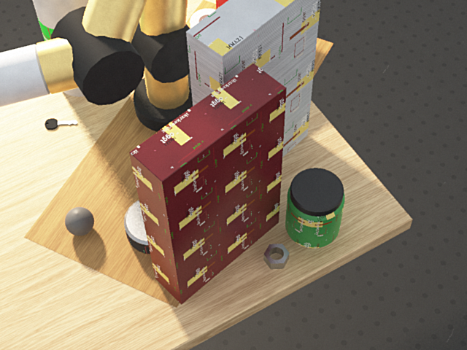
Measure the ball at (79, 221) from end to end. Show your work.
Actual span ≈ 4.1 cm
Opposite edges: (79, 207), (79, 235)
Apparent span = 235 - 207 = 28 px
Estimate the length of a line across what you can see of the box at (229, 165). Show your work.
Actual span ≈ 23.1 cm
Opposite edges: (146, 235), (284, 119)
Apparent span = √((284 - 146)² + (235 - 119)²) = 180 px
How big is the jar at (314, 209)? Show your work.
Actual span ≈ 11.9 cm
Opposite edges: (312, 247), (318, 167)
Apparent span = √((318 - 312)² + (247 - 167)²) = 80 px
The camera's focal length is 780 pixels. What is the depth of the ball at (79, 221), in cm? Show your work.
Distance from the camera = focal length × actual span / apparent span = 780 × 4.1 / 28 = 114.2 cm
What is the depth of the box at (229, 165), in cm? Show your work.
Distance from the camera = focal length × actual span / apparent span = 780 × 23.1 / 180 = 100.1 cm
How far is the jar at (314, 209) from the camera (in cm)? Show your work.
Distance from the camera = focal length × actual span / apparent span = 780 × 11.9 / 80 = 116.0 cm
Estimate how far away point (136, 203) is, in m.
1.154
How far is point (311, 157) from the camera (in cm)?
124.1
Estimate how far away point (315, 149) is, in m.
1.250
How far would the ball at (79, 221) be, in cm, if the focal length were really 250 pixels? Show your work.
Distance from the camera = focal length × actual span / apparent span = 250 × 4.1 / 28 = 36.6 cm
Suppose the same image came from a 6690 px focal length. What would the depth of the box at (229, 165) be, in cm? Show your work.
Distance from the camera = focal length × actual span / apparent span = 6690 × 23.1 / 180 = 858.5 cm
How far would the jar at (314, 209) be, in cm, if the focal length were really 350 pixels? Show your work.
Distance from the camera = focal length × actual span / apparent span = 350 × 11.9 / 80 = 52.1 cm
